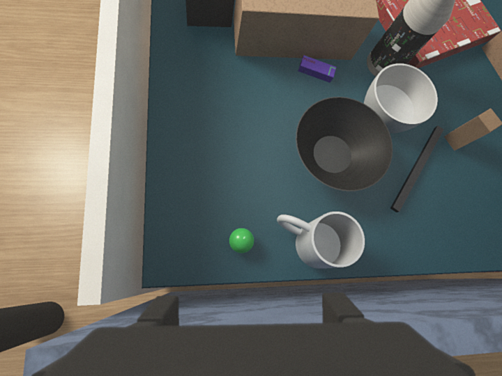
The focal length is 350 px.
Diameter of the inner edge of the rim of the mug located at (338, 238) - 6.5 cm
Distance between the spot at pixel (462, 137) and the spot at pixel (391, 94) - 13.3 cm
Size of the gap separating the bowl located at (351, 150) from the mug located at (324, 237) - 3.8 cm
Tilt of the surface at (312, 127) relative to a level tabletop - 49 deg
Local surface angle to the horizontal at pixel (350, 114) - 51 deg
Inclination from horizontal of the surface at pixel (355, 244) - 90 deg
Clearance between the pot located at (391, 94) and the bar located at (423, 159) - 3.5 cm
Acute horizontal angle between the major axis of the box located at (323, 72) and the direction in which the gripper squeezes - 18 deg
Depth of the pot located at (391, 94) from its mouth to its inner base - 4.9 cm
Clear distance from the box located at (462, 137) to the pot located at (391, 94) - 5.3 cm
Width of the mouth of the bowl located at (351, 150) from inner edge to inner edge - 14.4 cm
